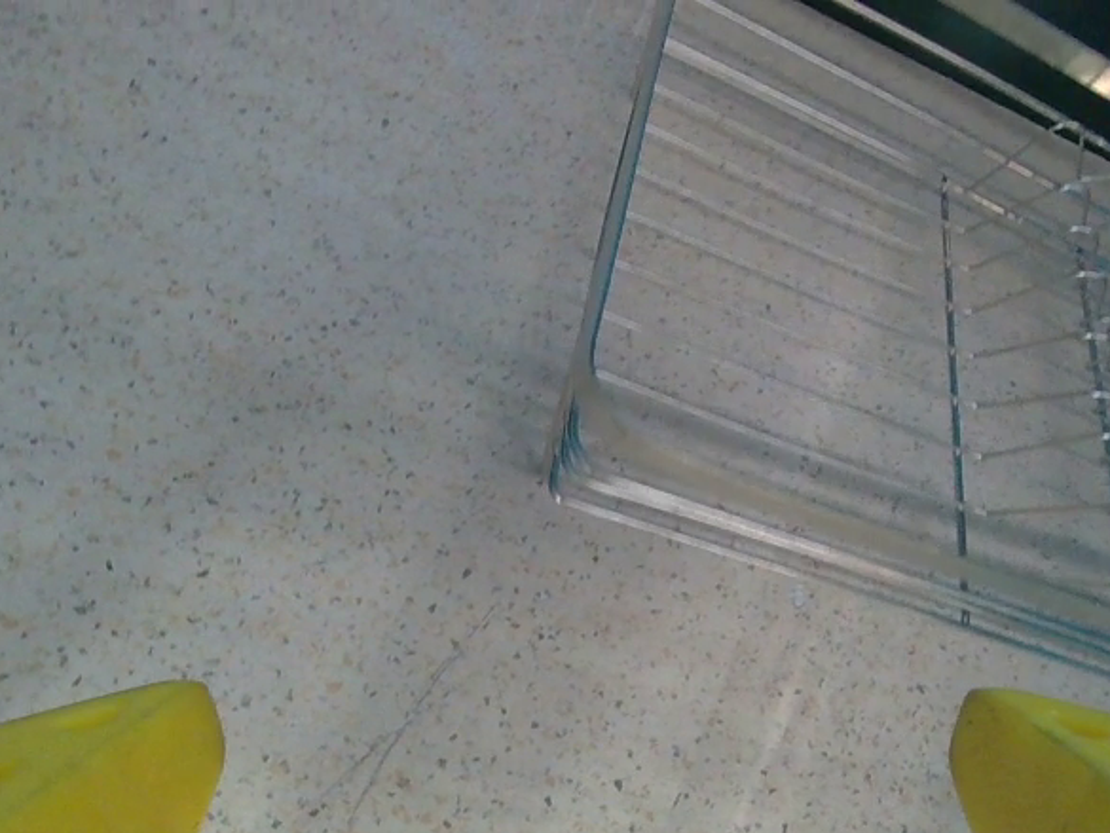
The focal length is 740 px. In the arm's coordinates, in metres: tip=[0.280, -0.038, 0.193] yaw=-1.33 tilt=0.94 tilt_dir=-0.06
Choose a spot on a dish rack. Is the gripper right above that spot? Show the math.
Dish rack: pixel (873, 355)
Going straight down, the gripper lands at: (383, 754)
Gap right in the image ≈ 0.241 m
Gap up in the image ≈ 0.205 m
Image right, in the arm's axes = (cos(yaw), sin(yaw)) = (cos(-1.33), sin(-1.33)) = (0.238, -0.971)
Image up, in the arm's axes = (-sin(yaw), cos(yaw)) = (0.971, 0.238)
Move = gap right · image right + gap up · image up = 0.241 · (0.238, -0.971) + 0.205 · (0.971, 0.238) = (0.256, -0.185) m
New position = tip + move = (0.280, -0.038) + (0.256, -0.185) = (0.536, -0.223) m
Distance to move = √(0.256² + (-0.185)²) = 0.316 m
Lined up (within 0.02 m)? 0.316 ≥ 0.02, so no
